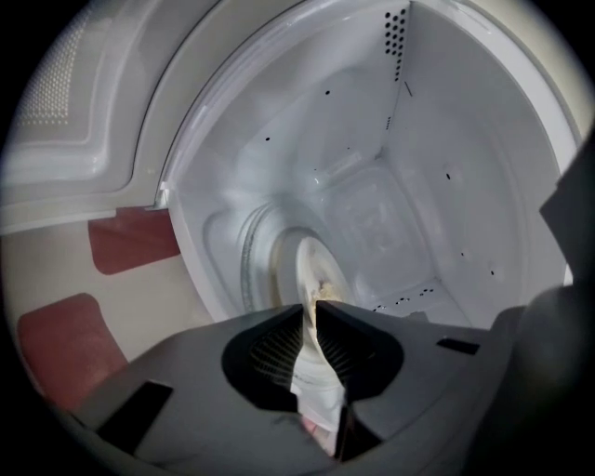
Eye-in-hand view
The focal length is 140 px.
From the viewpoint of this photo, the spot at pixel (416, 274) is 9.5 inches away.
The distance separating the spot at pixel (416, 274) and the spot at pixel (361, 158) is roughly 10.0 inches.
In the comparison between the spot at pixel (214, 316) and the spot at pixel (361, 158), the closer to the camera is the spot at pixel (214, 316).
The vector from the spot at pixel (232, 240) to the spot at pixel (366, 159) has a length of 10.0 inches.
The distance from the camera to the spot at pixel (232, 240) is 4.2 inches.
Straight-line distance, the spot at pixel (201, 293) to the spot at pixel (214, 316): 0.8 inches.
